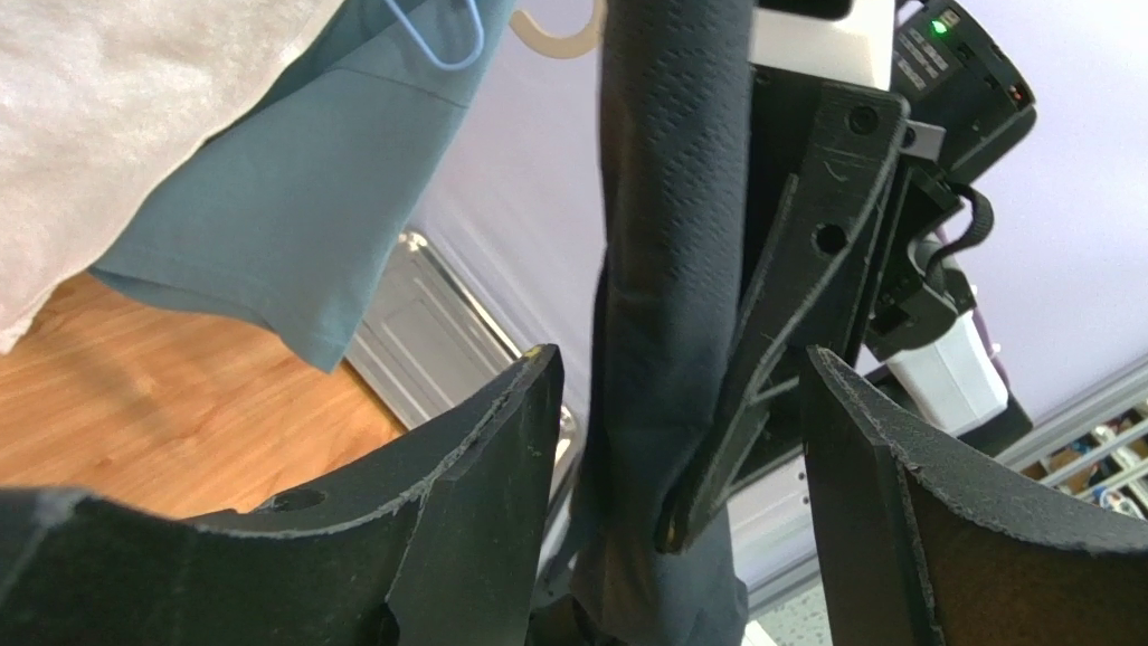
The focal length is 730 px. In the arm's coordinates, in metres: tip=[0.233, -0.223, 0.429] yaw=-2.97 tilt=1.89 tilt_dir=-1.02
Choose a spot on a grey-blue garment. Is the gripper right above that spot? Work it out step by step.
Grey-blue garment: at (254, 244)
Going straight down, the gripper lands at: (680, 362)
Error right in the picture ≈ -0.116 m
Error up in the picture ≈ 0.285 m
Picture right, in the arm's axes = (cos(yaw), sin(yaw)) = (cos(-2.97), sin(-2.97)) = (-0.985, -0.171)
Picture up, in the arm's axes = (-sin(yaw), cos(yaw)) = (0.171, -0.985)
Move = error right × picture right + error up × picture up = -0.116 × (-0.985, -0.171) + 0.285 × (0.171, -0.985) = (0.163, -0.261) m
Goal = tip + move = (0.233, -0.223) + (0.163, -0.261) = (0.396, -0.484) m
Length of the move = √(0.163² + (-0.261)²) = 0.308 m
Lined up (within 0.02 m)? 0.308 ≥ 0.02, so no
